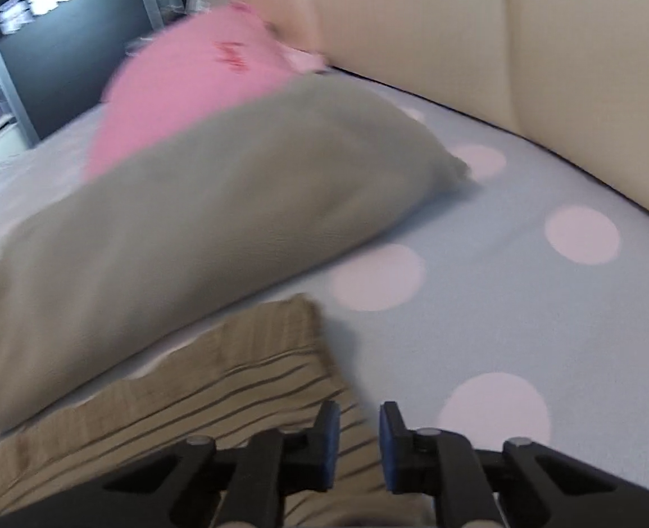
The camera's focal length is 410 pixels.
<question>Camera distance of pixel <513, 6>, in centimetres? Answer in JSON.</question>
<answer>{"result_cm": 34.1}</answer>
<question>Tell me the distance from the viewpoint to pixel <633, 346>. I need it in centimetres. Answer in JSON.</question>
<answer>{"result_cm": 22.3}</answer>
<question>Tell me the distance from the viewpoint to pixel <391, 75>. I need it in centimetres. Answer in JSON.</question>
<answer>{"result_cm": 59.1}</answer>
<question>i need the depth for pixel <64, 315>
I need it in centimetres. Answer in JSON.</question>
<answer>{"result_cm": 30.2}</answer>
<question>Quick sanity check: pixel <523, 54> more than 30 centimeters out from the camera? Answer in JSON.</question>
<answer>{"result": true}</answer>
